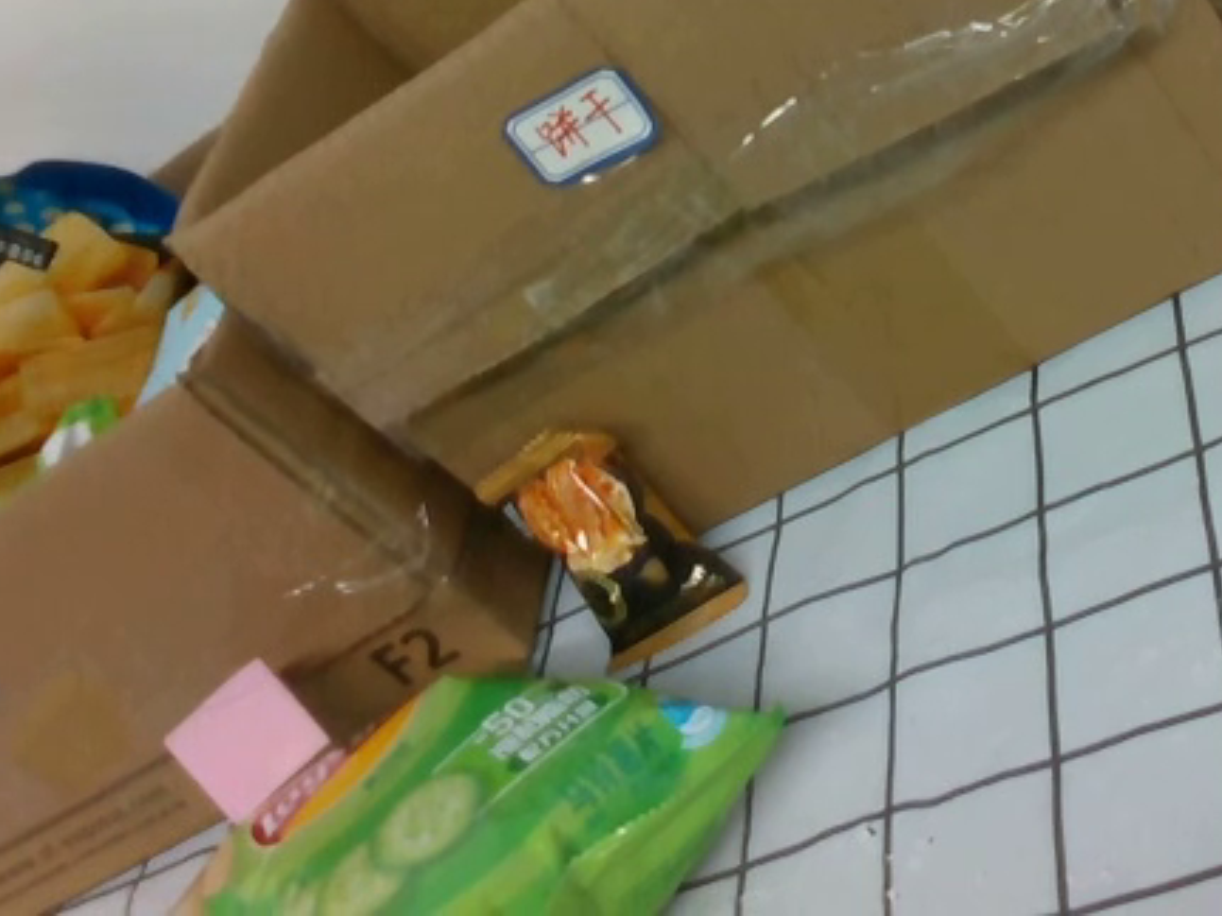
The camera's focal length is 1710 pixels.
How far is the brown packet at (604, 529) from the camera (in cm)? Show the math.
Physical size ≈ 7.8 cm
Opposite edges: (536, 438), (686, 637)
Size in pixels = √((686 - 536)² + (637 - 438)²) = 249 px
Depth = focal length × physical size / size in pixels = 1710 × 7.8 / 249 = 53.6 cm
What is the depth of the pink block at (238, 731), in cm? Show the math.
Physical size ≈ 3.4 cm
Opposite edges: (208, 698), (282, 780)
Size in pixels = √((282 - 208)² + (780 - 698)²) = 110 px
Depth = focal length × physical size / size in pixels = 1710 × 3.4 / 110 = 52.9 cm
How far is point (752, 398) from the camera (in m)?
0.526
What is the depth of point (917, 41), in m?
0.430
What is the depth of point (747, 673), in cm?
51.0
